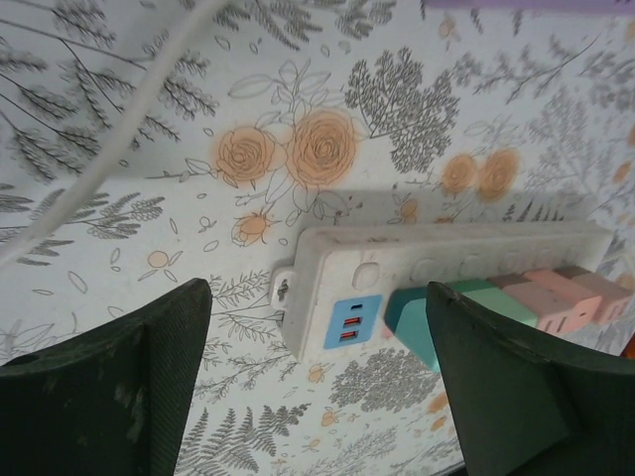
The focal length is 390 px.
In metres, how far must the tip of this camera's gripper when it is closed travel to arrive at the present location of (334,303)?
0.07

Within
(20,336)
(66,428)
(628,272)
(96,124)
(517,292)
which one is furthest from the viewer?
(628,272)

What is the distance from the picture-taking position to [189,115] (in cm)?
16.5

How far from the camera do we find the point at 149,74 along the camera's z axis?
5.95 inches

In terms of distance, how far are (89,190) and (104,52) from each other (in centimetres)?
5.4

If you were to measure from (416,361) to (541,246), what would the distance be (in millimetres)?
138

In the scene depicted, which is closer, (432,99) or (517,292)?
(432,99)

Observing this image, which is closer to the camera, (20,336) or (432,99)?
(20,336)

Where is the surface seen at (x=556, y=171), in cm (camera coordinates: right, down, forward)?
(19.3, -5.4, 30.7)

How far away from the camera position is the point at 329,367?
28.4cm

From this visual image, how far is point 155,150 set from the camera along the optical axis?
0.539ft

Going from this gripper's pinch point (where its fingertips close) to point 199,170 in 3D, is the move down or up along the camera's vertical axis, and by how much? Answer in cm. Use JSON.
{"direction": "up", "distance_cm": 5.0}

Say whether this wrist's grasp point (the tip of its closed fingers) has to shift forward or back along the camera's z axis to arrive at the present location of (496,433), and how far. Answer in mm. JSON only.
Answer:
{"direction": "back", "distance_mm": 61}

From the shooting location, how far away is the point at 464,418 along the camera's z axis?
108 millimetres

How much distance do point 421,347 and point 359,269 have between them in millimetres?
58

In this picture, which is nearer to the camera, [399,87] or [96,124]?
[96,124]

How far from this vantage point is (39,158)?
14.6 centimetres

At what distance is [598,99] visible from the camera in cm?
29.2

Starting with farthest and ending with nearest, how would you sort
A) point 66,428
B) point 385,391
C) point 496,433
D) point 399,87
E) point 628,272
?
point 628,272, point 385,391, point 399,87, point 496,433, point 66,428

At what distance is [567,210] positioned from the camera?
1.125 feet

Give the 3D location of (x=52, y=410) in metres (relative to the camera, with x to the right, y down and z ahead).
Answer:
(-0.042, 0.028, 0.062)

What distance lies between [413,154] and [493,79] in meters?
0.07

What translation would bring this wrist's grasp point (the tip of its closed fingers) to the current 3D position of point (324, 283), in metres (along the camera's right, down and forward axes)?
(0.005, 0.004, 0.053)

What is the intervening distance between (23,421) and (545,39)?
302 millimetres

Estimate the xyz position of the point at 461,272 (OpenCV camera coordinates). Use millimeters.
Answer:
(97, 22, 254)

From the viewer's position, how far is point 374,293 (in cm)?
22.4
